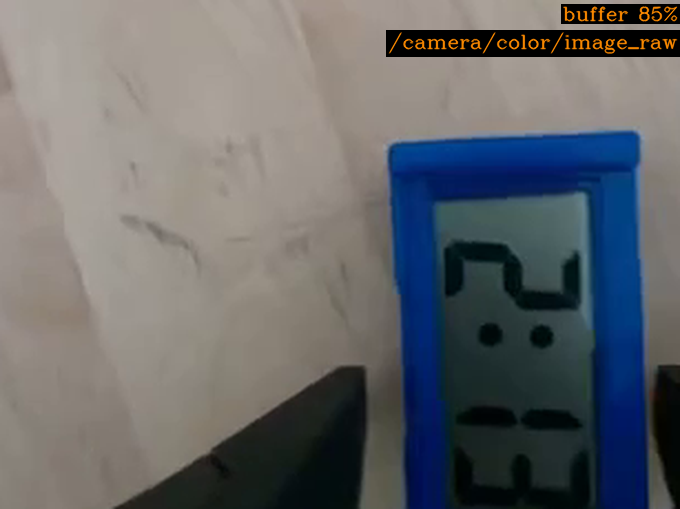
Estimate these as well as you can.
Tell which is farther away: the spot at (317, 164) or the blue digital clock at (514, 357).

The spot at (317, 164) is further.

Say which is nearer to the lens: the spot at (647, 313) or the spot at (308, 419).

That's the spot at (308, 419).

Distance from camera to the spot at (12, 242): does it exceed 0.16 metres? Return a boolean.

False

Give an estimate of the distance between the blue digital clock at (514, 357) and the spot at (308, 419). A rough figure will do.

The distance is about 0.03 metres.

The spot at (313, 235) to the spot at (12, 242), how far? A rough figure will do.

0.05 metres or so.

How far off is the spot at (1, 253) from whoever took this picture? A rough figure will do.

It's about 0.12 metres away.

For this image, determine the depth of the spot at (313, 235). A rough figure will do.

Its depth is about 0.12 metres.

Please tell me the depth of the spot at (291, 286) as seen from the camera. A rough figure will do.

Depth: 0.12 metres.

